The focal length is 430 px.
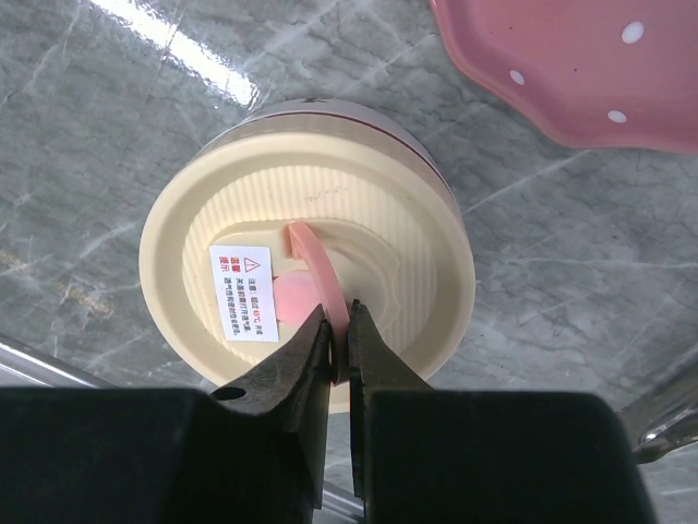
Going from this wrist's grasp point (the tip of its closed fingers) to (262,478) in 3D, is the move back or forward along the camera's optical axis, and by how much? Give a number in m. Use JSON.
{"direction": "back", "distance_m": 0.096}

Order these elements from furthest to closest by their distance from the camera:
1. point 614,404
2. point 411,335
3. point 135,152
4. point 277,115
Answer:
point 614,404, point 135,152, point 411,335, point 277,115

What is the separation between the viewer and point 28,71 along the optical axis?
6.96 inches

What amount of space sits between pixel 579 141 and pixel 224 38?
142mm

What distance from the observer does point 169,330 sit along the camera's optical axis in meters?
0.15

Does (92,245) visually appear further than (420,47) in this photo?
Yes

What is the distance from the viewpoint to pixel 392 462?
0.102ft

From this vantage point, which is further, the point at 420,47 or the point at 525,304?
the point at 525,304

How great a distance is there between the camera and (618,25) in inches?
5.99

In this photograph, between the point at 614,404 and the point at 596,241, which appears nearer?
the point at 596,241

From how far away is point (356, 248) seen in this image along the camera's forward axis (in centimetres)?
14.3

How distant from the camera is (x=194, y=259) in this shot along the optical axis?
0.15 metres

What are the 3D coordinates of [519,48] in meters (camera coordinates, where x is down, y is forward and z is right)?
(-0.077, 0.156, 0.060)

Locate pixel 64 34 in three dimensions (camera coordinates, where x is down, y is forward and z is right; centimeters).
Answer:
(-9.0, 16.9, -11.6)

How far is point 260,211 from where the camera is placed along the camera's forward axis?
0.458 ft

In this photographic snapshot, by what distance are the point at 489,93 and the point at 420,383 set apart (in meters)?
0.14

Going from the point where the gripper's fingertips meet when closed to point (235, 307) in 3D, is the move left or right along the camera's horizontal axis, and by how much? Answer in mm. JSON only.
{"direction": "left", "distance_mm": 38}

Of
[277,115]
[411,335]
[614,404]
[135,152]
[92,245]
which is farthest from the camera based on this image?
[614,404]

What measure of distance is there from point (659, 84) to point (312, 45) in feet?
0.44

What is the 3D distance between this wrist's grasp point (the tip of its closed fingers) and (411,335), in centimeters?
3.0

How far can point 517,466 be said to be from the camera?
0.03 meters

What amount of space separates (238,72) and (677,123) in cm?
17.2

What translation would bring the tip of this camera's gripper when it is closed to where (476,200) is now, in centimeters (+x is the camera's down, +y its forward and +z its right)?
(-4.6, 4.9, 6.0)

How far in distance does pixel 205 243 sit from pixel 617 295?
0.20 m

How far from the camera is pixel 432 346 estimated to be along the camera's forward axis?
0.16m

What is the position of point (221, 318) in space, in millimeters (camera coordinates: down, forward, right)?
(21, 156, -49)

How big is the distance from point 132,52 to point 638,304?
0.27m
